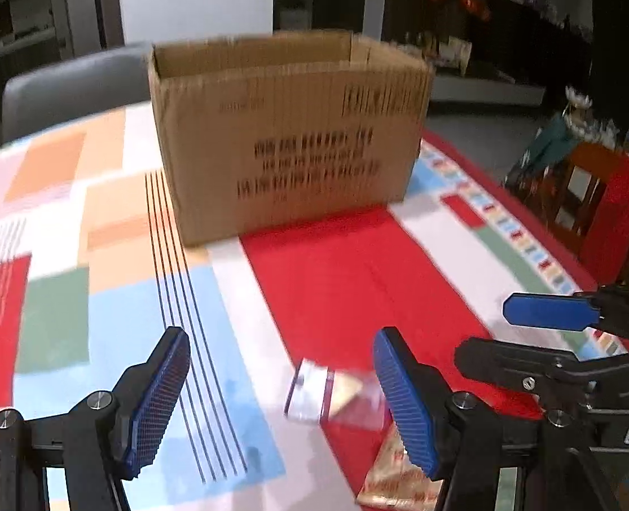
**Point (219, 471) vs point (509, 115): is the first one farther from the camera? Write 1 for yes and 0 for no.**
0

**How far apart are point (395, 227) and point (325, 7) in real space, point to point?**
It's about 128.2 in.

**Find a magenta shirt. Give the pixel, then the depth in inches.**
I can't spot any magenta shirt.

